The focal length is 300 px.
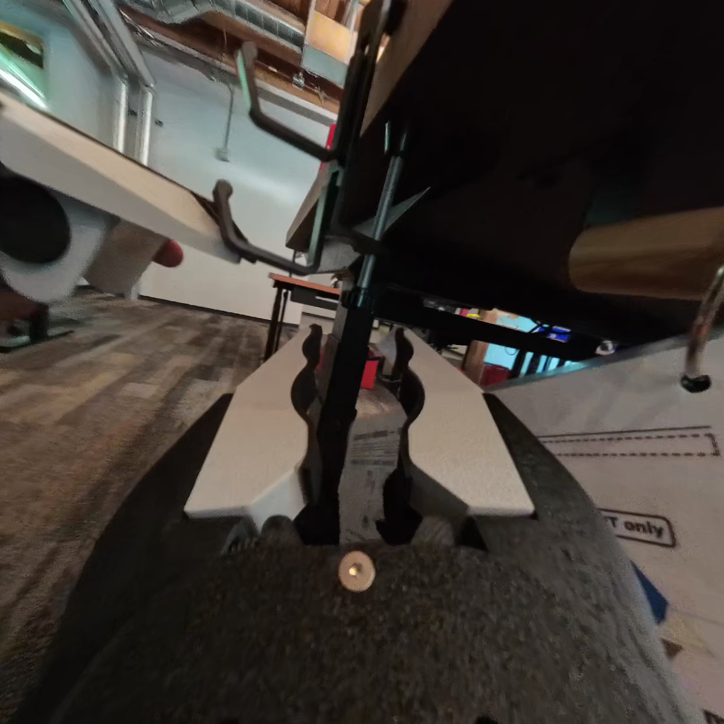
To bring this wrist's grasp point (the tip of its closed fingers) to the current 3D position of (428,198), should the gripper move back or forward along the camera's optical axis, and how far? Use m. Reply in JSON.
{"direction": "forward", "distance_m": 0.025}

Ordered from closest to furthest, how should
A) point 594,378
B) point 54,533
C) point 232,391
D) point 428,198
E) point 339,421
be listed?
point 594,378, point 428,198, point 339,421, point 54,533, point 232,391

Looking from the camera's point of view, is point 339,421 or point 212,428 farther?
point 339,421

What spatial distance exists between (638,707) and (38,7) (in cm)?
515.5

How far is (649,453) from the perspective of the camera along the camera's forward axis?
0.292 feet

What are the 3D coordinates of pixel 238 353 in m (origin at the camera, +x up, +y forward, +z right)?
(0.076, 2.596, -1.059)

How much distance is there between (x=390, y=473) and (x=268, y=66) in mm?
4811

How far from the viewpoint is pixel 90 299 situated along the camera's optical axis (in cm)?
334.4

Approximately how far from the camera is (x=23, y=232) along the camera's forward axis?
0.092 metres

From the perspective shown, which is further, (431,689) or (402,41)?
(402,41)

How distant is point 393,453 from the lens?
12.0cm

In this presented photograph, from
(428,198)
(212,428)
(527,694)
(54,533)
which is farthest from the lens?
(54,533)

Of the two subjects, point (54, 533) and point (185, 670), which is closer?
point (185, 670)

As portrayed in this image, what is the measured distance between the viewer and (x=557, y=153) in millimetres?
128

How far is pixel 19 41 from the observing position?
2.974 metres

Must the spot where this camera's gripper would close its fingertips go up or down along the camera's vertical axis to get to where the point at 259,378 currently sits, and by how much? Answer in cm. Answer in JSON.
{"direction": "down", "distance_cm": 2.0}

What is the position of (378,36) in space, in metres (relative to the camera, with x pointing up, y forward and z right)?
(0.121, 0.113, 0.006)

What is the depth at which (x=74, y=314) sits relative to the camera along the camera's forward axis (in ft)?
8.413

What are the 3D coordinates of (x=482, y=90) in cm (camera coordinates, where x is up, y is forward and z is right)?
(9.4, 10.6, 4.2)

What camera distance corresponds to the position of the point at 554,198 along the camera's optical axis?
0.533ft

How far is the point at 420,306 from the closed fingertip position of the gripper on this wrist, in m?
0.503

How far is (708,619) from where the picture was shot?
0.233ft

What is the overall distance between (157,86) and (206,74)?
0.617 meters

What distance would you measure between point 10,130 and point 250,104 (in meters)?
0.066

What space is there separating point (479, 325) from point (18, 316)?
0.781m

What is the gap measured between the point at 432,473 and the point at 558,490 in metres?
0.027

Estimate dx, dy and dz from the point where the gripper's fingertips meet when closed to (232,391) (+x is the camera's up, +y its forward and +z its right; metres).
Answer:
(-0.183, 1.592, -0.743)
